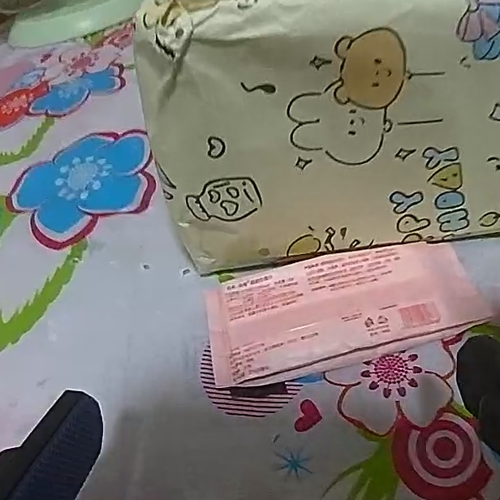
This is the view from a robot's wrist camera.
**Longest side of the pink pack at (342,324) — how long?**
Maybe 9.2 cm.

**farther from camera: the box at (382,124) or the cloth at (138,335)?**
Farther: the cloth

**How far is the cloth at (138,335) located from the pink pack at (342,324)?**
Looks like 7.1 cm.

